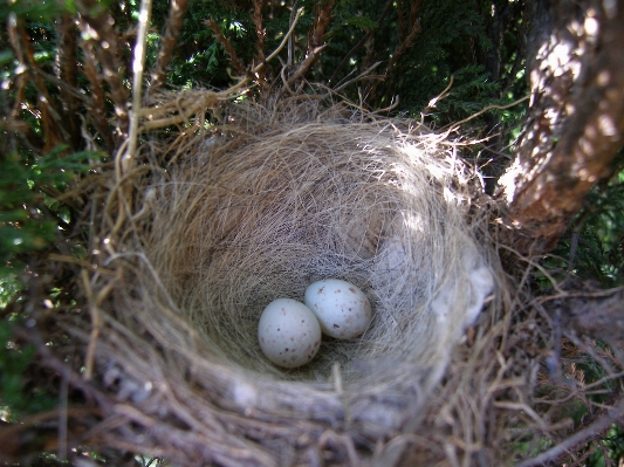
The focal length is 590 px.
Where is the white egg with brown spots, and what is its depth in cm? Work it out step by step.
Position in the image: (288, 332)
Edges: (276, 300), (300, 365)
Span in pixels = sqrt((300 - 276)**2 + (365 - 300)**2) = 69 px
Real span ~ 1.6 cm
Distance = focal length * real span / span in pixels = 590 * 1.6 / 69 = 13.7 cm
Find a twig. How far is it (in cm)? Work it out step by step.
Position in the image: (488, 109)
Edges: (452, 124), (529, 96)
Span in pixels = sqrt((529 - 452)**2 + (124 - 96)**2) = 82 px
Real span ~ 2.0 cm
Distance = focal length * real span / span in pixels = 590 * 2.0 / 82 = 14.4 cm
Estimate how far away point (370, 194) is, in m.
0.158
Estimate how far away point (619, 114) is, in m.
0.100
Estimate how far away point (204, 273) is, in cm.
14.5
